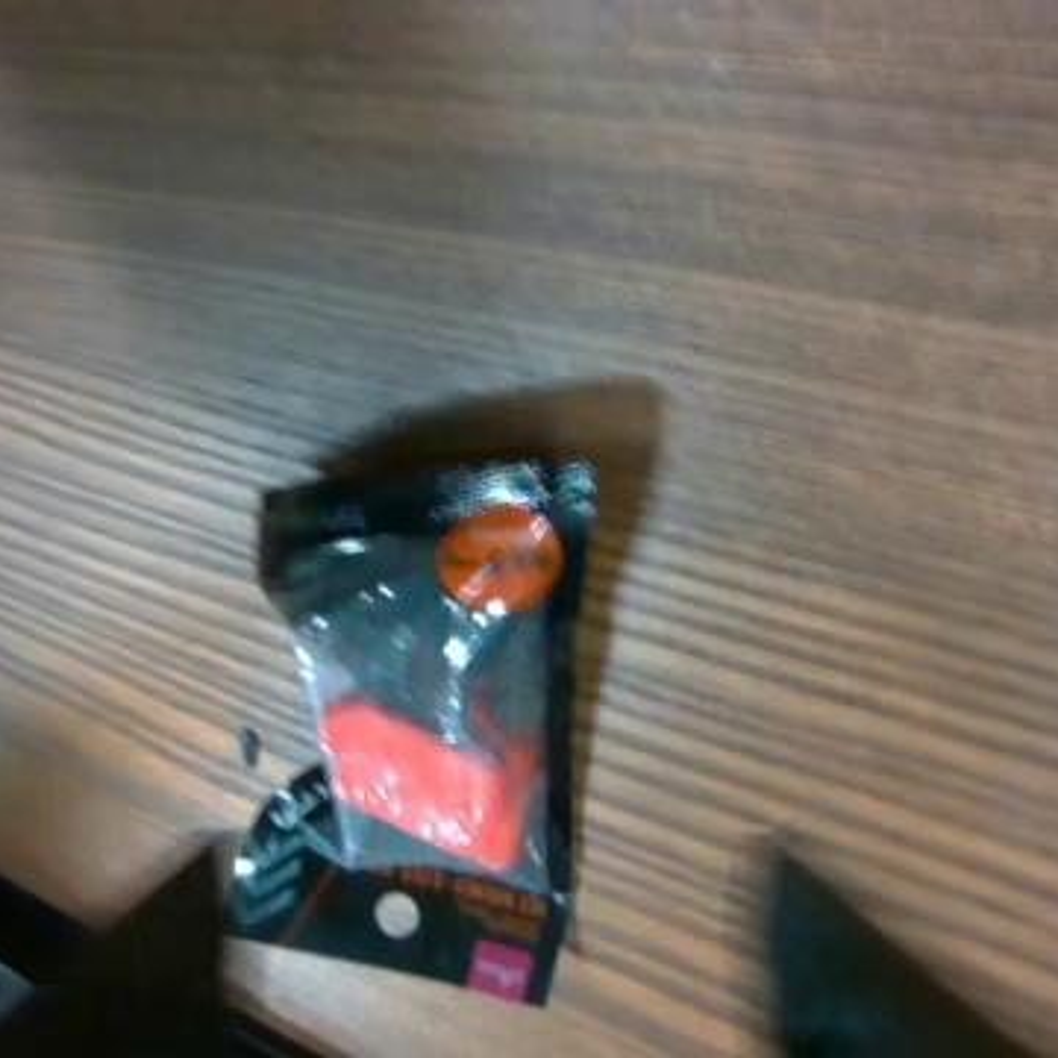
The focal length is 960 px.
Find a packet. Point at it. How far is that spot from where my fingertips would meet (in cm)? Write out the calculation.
Where the fingertips would meet: pixel (494, 876), depth ≈ 9.5 cm
Packet: pixel (418, 568), depth ≈ 16.3 cm
Ahead = object depth − fingertip depth = 16.3 − 9.5 = 6.8 cm
Right of the fingertips ≈ -1.3 cm
Down from the fingertips ≈ -2.8 cm
Total distance = √(ahead² + right² + down²) = √(6.8² + (-1.3)² + (-2.8)²) = 7.5 cm
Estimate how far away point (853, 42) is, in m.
0.123
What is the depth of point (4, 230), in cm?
21.0
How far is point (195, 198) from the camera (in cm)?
18.2
